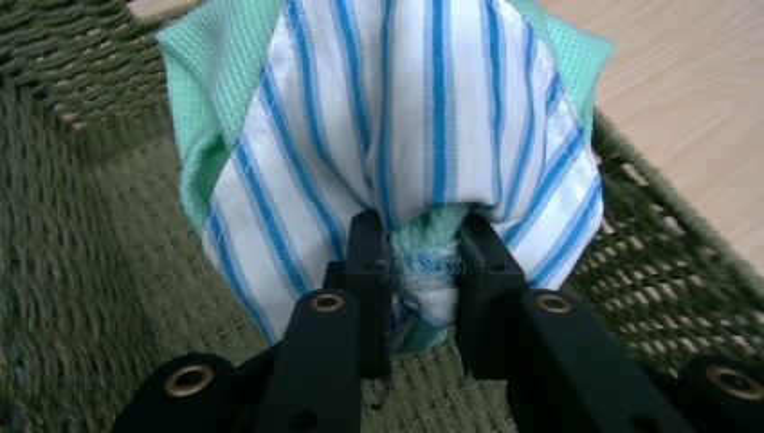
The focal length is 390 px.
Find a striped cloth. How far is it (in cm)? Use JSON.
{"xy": [411, 119], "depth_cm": 8.0}
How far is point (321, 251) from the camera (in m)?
0.100
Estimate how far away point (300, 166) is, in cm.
9.8
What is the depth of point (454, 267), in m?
0.088
